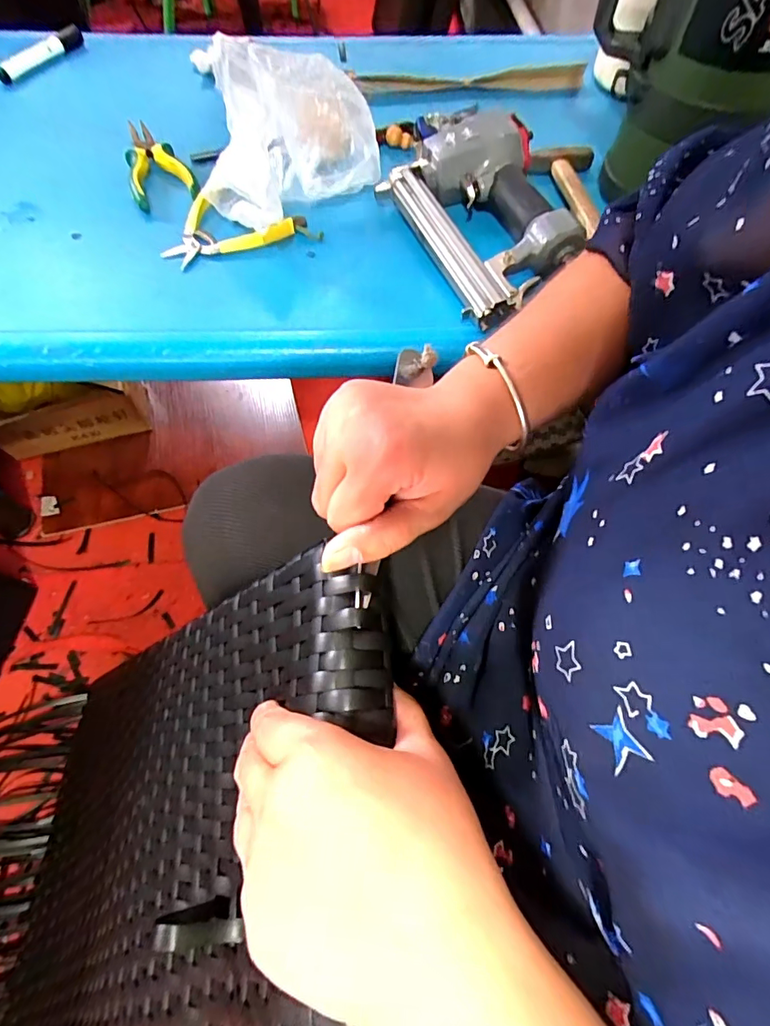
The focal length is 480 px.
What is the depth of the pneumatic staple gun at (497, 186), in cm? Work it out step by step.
Edges: (421, 120), (538, 283)
Physical size across the line of sight ≈ 20.5 cm
Apparent size = √((538 − 421)² + (283 − 120)²) = 201 px
Depth = focal length × physical size ÷ apparent size = 480 × 20.5 ÷ 201 = 49.0 cm
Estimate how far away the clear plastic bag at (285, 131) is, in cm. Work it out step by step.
Edges: (260, 42), (260, 230)
Physical size across the line of sight ≈ 19.1 cm
Apparent size = 230 − 42 = 188 px
Depth = focal length × physical size ÷ apparent size = 480 × 19.1 ÷ 188 = 48.8 cm
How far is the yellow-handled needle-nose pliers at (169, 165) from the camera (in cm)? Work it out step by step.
Edges: (142, 122), (143, 212)
Physical size across the line of sight ≈ 10.1 cm
Apparent size = √((143 − 142)² + (212 − 122)²) = 90 px
Depth = focal length × physical size ÷ apparent size = 480 × 10.1 ÷ 90 = 53.9 cm
